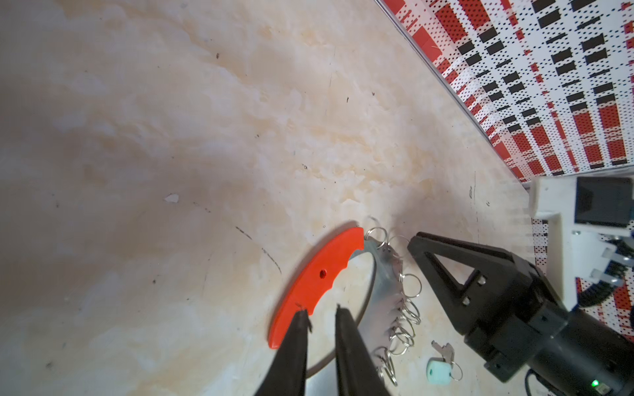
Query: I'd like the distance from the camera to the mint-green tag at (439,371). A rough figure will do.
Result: 27 cm
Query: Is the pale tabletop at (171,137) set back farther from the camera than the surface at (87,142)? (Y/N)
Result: Y
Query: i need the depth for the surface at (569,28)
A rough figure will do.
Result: 34 cm
